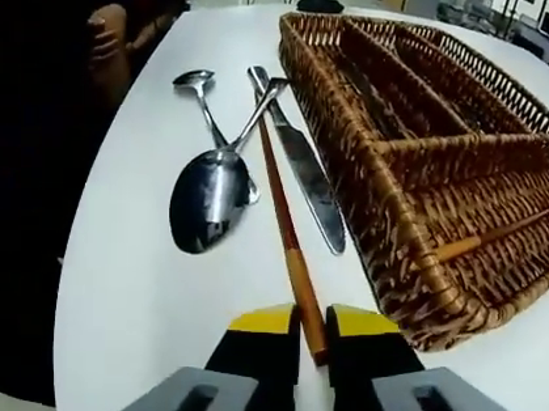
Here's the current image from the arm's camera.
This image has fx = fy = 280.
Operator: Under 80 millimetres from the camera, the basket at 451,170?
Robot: no
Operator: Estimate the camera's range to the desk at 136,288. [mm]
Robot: Roughly 131 millimetres.
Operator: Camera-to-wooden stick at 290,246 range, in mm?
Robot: About 145 millimetres from the camera.
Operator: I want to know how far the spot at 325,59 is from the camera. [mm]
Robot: Approximately 290 millimetres.
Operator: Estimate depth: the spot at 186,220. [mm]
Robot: 148 millimetres.
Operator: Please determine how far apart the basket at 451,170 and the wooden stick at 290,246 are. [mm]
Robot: The distance is about 113 millimetres.
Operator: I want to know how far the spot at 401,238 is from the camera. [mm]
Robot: Around 102 millimetres.
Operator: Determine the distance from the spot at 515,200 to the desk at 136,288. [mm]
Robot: Approximately 267 millimetres.
